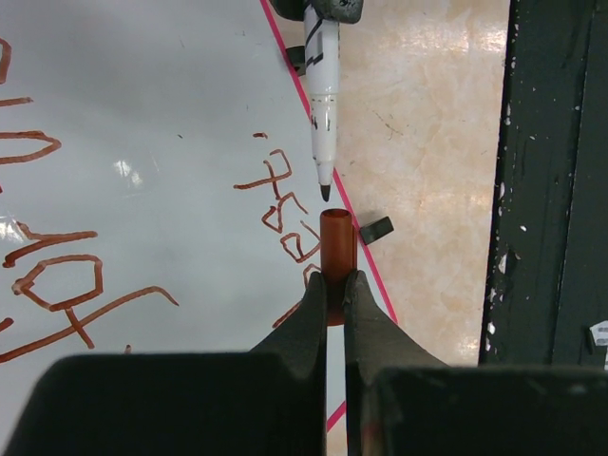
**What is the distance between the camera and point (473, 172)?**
~0.342m

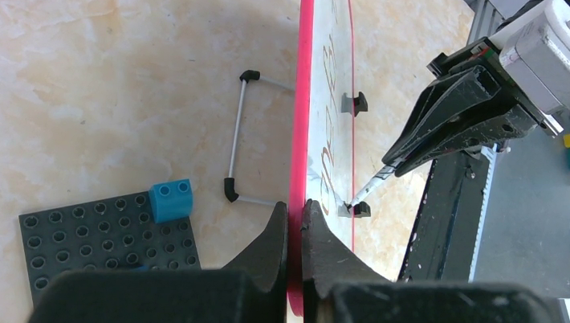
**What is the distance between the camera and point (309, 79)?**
~0.154m

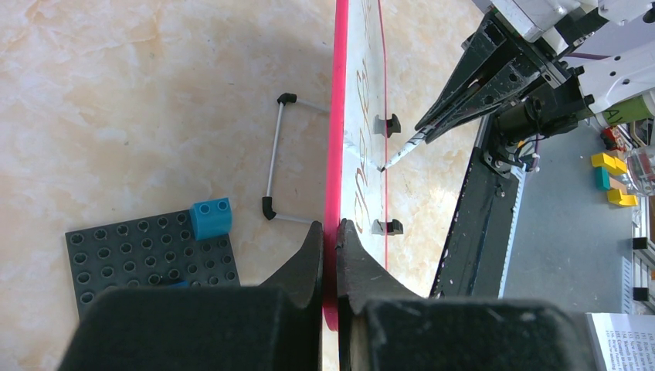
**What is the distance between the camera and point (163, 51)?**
~0.353m

